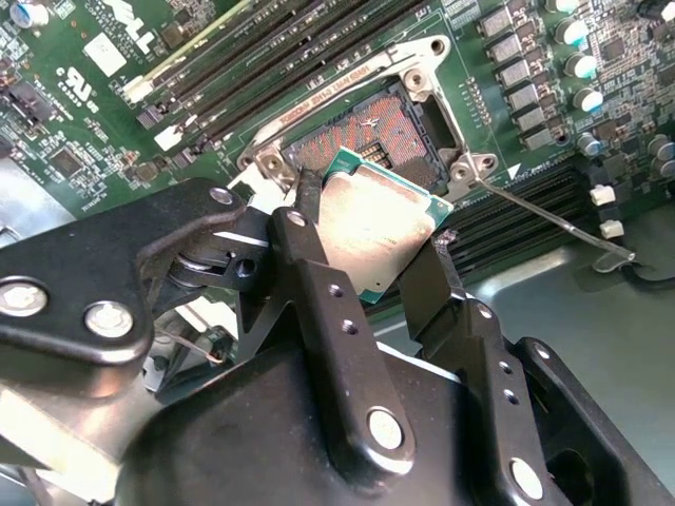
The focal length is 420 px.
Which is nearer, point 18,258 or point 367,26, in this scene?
point 18,258

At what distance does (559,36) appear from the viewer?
0.16 meters

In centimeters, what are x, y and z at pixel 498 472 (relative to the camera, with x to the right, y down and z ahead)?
(2.5, 3.5, 6.4)

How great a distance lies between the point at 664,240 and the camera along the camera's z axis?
7.34 inches

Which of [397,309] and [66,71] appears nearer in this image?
[66,71]

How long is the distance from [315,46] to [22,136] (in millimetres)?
140

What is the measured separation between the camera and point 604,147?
0.597 feet

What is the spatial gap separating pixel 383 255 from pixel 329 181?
0.115 ft

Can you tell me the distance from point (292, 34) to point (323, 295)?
0.397ft

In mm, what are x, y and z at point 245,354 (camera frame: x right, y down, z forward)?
(-21, 24, 97)

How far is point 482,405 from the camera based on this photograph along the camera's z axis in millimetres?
79

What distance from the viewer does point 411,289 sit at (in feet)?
0.48

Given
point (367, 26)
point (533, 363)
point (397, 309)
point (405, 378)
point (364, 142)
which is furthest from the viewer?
point (397, 309)

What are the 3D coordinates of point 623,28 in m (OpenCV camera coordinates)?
(0.109, -0.084, 0.156)

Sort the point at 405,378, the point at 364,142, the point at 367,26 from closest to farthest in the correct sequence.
the point at 405,378 → the point at 367,26 → the point at 364,142

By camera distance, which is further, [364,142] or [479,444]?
[364,142]

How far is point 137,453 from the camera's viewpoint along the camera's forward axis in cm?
5.2

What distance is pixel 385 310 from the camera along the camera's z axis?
9.44 inches

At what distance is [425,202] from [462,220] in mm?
69

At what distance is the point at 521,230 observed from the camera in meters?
0.21

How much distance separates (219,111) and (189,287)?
0.10 meters

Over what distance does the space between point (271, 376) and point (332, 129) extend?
0.13 m

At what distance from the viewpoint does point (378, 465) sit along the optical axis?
55 mm
